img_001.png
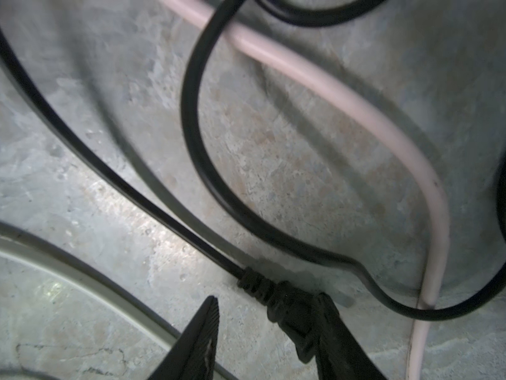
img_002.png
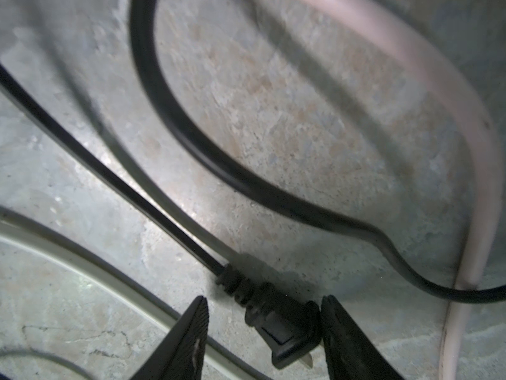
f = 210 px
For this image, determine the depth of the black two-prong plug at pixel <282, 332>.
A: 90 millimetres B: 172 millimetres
A
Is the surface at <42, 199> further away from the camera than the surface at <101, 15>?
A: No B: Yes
B
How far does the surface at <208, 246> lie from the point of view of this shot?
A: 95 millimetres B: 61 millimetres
A
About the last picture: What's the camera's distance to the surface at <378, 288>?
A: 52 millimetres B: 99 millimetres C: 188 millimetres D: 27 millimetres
B
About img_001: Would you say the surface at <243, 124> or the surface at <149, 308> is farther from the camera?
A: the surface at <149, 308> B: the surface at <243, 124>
A
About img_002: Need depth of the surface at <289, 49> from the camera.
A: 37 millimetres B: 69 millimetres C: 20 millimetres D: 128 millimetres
B
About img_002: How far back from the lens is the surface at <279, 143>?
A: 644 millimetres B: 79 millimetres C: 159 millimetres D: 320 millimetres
B
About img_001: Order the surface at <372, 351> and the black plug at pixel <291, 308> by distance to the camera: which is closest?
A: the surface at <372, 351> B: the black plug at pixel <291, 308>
B
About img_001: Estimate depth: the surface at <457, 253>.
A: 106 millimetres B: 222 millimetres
A
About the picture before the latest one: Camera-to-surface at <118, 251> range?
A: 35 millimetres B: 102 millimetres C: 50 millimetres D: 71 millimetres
B
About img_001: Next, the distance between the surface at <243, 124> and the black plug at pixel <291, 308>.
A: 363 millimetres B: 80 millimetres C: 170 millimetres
B
